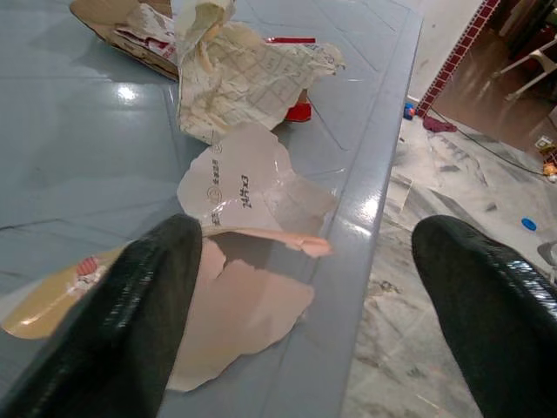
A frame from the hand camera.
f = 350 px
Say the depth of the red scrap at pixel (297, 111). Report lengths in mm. 242
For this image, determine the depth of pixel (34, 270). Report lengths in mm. 130
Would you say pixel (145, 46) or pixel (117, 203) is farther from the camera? pixel (145, 46)
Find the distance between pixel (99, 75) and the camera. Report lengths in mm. 230
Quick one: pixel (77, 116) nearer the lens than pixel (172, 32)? Yes
